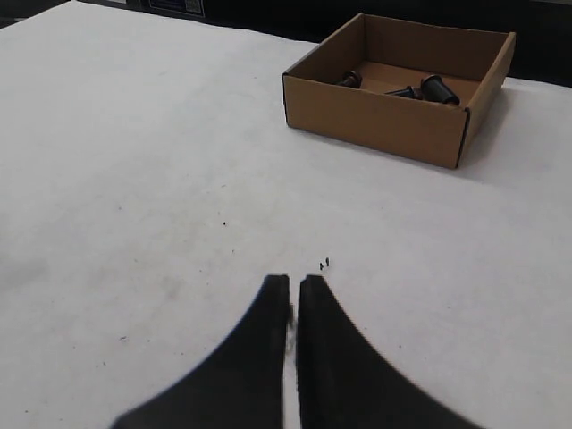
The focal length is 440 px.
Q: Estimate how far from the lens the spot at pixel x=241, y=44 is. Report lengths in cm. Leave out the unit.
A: 53.2
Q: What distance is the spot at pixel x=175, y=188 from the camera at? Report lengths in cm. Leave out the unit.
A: 32.8
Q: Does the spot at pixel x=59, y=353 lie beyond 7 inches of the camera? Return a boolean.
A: True
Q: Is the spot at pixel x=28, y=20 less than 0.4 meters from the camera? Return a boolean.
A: False
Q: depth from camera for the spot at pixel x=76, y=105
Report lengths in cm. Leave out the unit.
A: 43.5
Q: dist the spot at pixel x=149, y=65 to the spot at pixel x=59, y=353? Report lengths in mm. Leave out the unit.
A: 358
